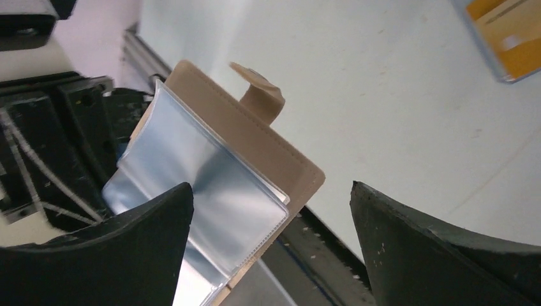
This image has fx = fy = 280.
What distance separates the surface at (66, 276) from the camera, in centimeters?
5.7
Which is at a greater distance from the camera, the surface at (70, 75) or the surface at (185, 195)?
surface at (70, 75)
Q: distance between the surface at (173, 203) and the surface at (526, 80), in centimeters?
25.8
